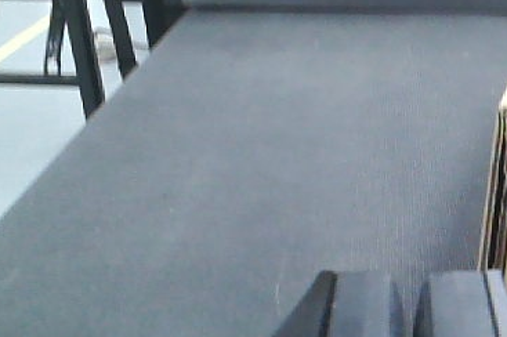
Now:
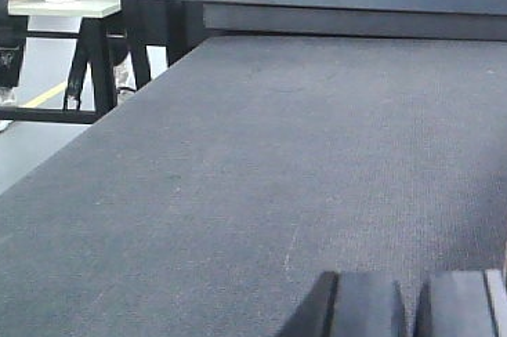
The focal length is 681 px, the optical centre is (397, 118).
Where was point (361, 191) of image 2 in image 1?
[343, 207]
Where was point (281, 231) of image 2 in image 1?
[270, 257]
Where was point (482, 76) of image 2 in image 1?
[458, 61]
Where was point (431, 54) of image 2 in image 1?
[408, 33]
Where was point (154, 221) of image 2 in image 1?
[151, 250]
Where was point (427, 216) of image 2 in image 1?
[405, 234]
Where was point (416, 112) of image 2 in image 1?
[394, 109]
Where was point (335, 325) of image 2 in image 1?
on the gripper
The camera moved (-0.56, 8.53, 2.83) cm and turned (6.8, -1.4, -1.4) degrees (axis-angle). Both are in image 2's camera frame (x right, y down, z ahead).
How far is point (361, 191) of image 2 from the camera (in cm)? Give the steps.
In image 1: (343, 207)
Lens distortion: small
Without the rotation = (343, 207) rotated by (-6.8, 1.4, 1.4) degrees = (355, 289)
Parallax in y = 289 - 191 = 98 px
Pixels from centre = 289 - 118 = 171 px
Depth = (focal length * move down - pixels from centre * move ahead) / parallax = (681 * 8.53 - 171 * 2.83) / 98 = (5808.93 - 483.93) / 98 = 5325 / 98 = 54.3 cm
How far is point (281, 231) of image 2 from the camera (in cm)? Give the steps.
In image 1: (270, 257)
Lens distortion: small
Without the rotation = (270, 257) rotated by (-6.8, 1.4, 1.4) degrees = (279, 340)
Parallax in y = 340 - 231 = 109 px
Pixels from centre = 340 - 118 = 222 px
Depth = (focal length * move down - pixels from centre * move ahead) / parallax = (681 * 8.53 - 222 * 2.83) / 109 = (5808.93 - 628.26) / 109 = 5180.67 / 109 = 47.5 cm
